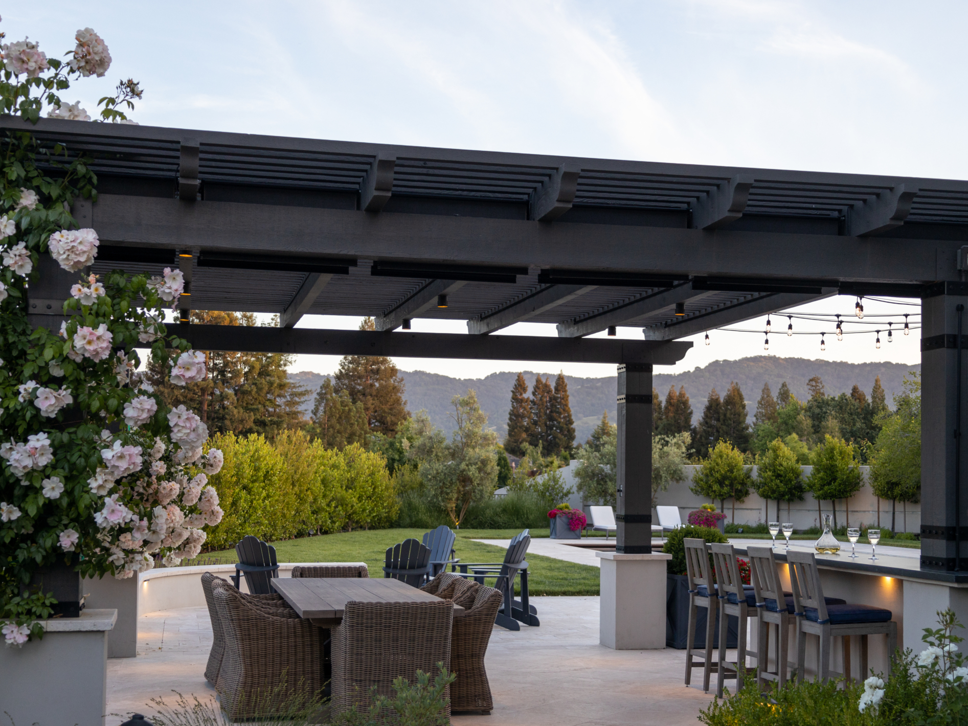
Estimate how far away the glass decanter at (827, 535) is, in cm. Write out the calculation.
Edge pixels: (830, 516), (819, 553)
True size ≈ 26.4 cm
Apparent size = √((830 − 819)² + (553 − 516)²) = 39 px
Focal length ≈ 1030 px
Distance from the camera = focal length × true size / apparent size = 1030 × 26.4 / 39 = 697.2 cm
